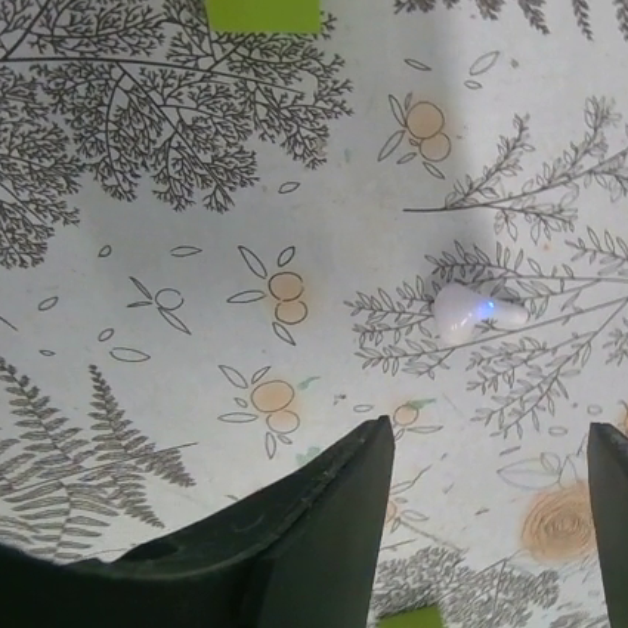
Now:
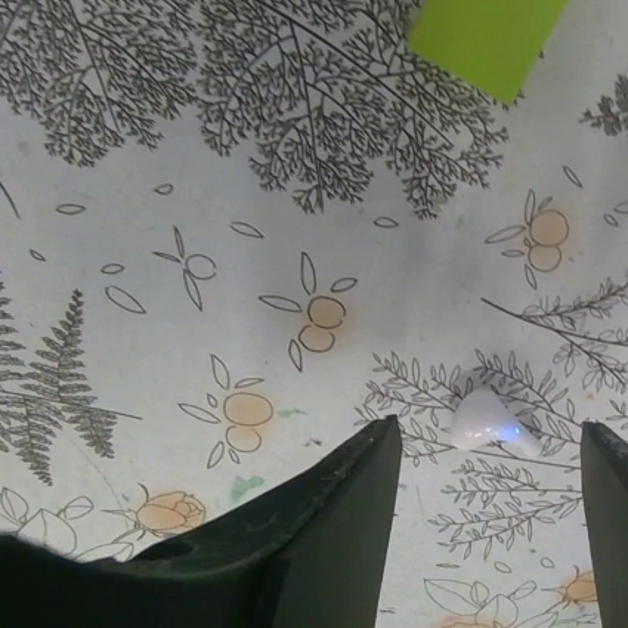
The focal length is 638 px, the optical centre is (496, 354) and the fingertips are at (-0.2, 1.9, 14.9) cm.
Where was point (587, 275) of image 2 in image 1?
[481, 144]
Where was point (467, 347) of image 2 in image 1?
[416, 257]
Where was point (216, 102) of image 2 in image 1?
[101, 160]
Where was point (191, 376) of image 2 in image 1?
[214, 390]
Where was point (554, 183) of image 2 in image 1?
[406, 79]
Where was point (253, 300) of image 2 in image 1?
[224, 305]
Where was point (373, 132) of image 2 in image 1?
[233, 117]
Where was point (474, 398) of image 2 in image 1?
[445, 296]
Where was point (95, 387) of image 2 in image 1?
[149, 435]
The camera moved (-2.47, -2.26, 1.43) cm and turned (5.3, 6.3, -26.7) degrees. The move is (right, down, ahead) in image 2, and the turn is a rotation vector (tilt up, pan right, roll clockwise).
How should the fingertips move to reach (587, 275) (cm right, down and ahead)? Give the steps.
Same point in image 1: (481, 144)
Lens distortion: small
With the camera's turn undone = (481, 144) rotated by (-5.3, -6.3, 26.7) degrees = (495, 205)
Shift in x = 495 − 587 = -92 px
Pixels from centre = 495 − 496 = -1 px
Depth = (focal length × move right − pixels from centre × move ahead) / shift = (638 × (-2.47) − (-1) × 1.43) / (-92) = (-1575.86 − (-1.43)) / (-92) = -1574.43 / (-92) = 17.1 cm
Right of the camera = (x − centre x) × depth / focal length = (587 − 496) × 17.1 / 638 = 2.4 cm
Down from the camera = (y − centre y) × depth / focal length = (275 − 354) × 17.1 / 638 = -2.1 cm
From the fingertips = (right, down, depth) − fingertips = (2.4, -2.1, 17.1) − (-0.2, 1.9, 14.9) = (2.6, -4.0, 2.2) cm
Between the fingers? no
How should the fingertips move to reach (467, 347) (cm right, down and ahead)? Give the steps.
Same point in image 1: (416, 257)
Lens distortion: small
With the camera's turn undone = (416, 257) rotated by (-5.3, -6.3, 26.7) degrees = (387, 272)
Shift in x = 387 − 467 = -80 px
Pixels from centre = 387 − 496 = -109 px
Depth = (focal length × move right − pixels from centre × move ahead) / shift = (638 × (-2.47) − (-109) × 1.43) / (-80) = (-1575.86 − (-155.87)) / (-80) = -1419.99 / (-80) = 17.7 cm
Right of the camera = (x − centre x) × depth / focal length = (467 − 496) × 17.7 / 638 = -0.8 cm
Down from the camera = (y − centre y) × depth / focal length = (347 − 354) × 17.7 / 638 = -0.2 cm
From the fingertips = (right, down, depth) − fingertips = (-0.8, -0.2, 17.7) − (-0.2, 1.9, 14.9) = (-0.6, -2.1, 2.8) cm
Between the fingers? no
